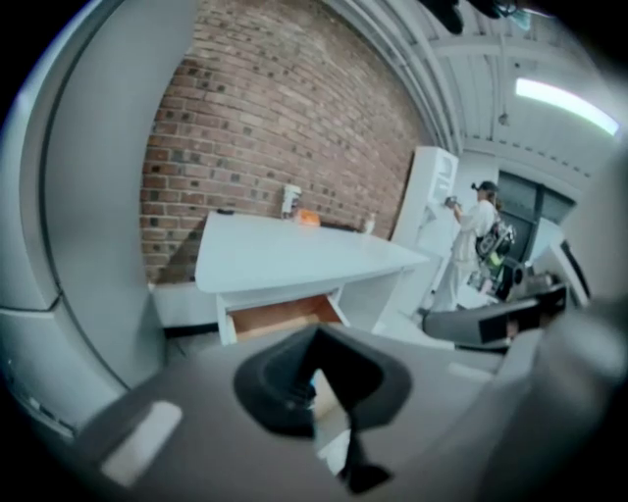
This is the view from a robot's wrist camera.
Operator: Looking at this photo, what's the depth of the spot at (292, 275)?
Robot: About 23.1 cm
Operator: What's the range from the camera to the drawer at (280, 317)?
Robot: About 37.5 cm
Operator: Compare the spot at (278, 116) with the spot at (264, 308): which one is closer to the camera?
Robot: The spot at (264, 308)
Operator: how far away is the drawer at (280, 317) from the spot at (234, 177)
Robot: About 63.8 cm
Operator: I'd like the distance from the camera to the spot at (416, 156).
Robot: About 136.1 cm
